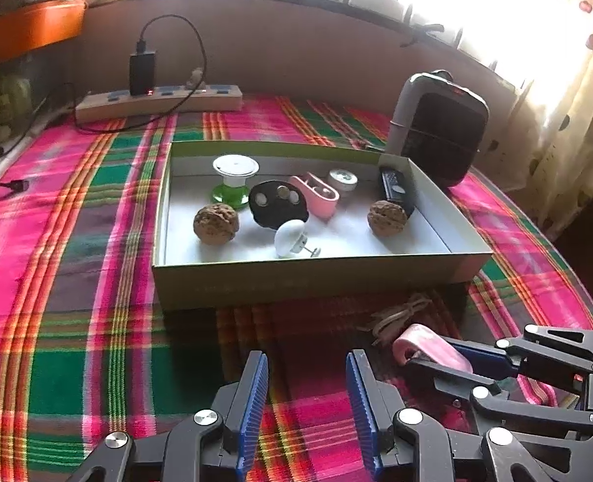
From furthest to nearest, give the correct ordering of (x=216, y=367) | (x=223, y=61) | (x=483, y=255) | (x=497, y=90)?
(x=497, y=90) > (x=223, y=61) > (x=483, y=255) > (x=216, y=367)

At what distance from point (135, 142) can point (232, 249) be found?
0.212 meters

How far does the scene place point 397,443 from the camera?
6.4 centimetres

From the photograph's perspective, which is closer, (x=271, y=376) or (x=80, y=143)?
(x=271, y=376)

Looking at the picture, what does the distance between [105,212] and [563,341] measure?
325 mm

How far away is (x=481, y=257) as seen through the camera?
0.204 meters

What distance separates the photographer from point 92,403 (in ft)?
0.348

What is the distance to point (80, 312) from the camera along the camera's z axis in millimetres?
140

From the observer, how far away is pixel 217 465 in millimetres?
59

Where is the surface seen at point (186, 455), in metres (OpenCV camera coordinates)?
(-0.028, 0.050, 0.056)

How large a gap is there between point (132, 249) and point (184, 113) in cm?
28.3

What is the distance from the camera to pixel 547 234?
69.2 cm

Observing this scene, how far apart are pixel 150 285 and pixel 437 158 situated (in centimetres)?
33.1

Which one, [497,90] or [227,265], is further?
[497,90]

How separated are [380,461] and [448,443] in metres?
0.018

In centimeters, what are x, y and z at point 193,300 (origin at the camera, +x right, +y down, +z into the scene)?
(-5.5, 3.0, 15.2)

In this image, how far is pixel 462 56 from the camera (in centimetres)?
54.3

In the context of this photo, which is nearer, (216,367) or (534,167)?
(216,367)

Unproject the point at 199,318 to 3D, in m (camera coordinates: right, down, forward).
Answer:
(-0.053, 0.041, 0.156)

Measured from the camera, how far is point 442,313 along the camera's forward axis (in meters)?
0.196

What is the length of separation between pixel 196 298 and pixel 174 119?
0.314 metres

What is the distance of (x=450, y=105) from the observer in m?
0.292

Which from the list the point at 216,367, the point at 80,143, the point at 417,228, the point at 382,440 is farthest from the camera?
the point at 80,143
